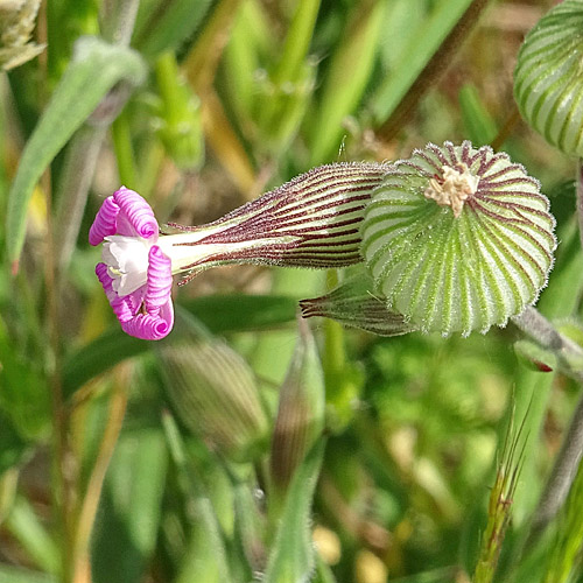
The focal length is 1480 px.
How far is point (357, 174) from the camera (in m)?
0.084
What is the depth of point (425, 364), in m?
0.124
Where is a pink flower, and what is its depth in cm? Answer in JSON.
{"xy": [229, 240], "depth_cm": 8.3}
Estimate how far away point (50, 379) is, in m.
0.110
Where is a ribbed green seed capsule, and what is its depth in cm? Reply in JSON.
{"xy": [458, 239], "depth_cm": 7.7}
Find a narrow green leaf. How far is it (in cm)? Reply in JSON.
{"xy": [201, 309], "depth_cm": 11.1}
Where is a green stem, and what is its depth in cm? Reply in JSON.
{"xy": [76, 189], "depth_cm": 11.1}
